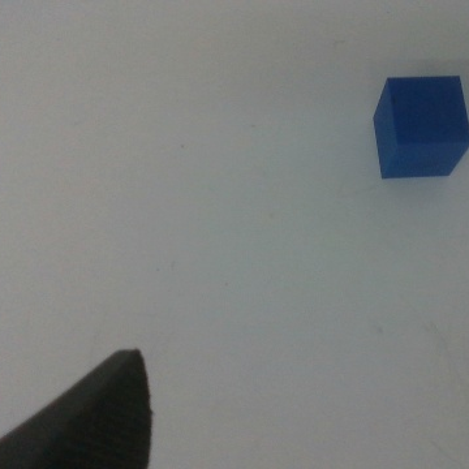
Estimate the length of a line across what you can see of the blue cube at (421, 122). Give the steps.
Actual size ~ 6.7 cm
Opposite edges: (419, 77), (425, 176)
Size in pixels = sqrt((425 - 419)**2 + (176 - 77)**2) = 99 px
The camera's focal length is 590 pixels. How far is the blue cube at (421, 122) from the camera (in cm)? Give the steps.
Distance = focal length * actual size / size in pixels = 590 * 6.7 / 99 = 39.9 cm
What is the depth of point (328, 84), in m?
0.45
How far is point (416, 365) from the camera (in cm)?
37.8
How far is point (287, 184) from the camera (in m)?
0.42
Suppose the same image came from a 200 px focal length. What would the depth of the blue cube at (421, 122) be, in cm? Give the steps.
Distance = focal length * actual size / size in pixels = 200 * 6.7 / 99 = 13.5 cm
